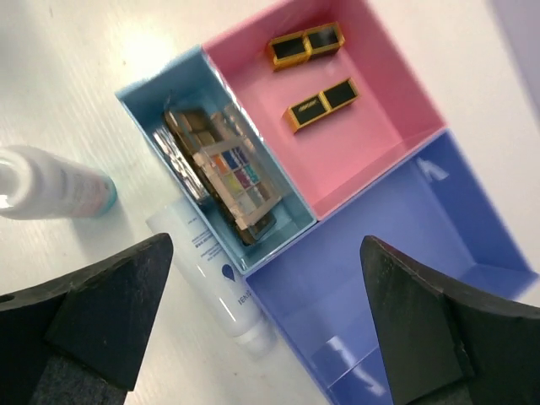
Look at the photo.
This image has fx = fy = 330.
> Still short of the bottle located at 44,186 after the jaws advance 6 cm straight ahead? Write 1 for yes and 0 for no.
0
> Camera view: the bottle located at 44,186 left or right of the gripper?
Left, I think.
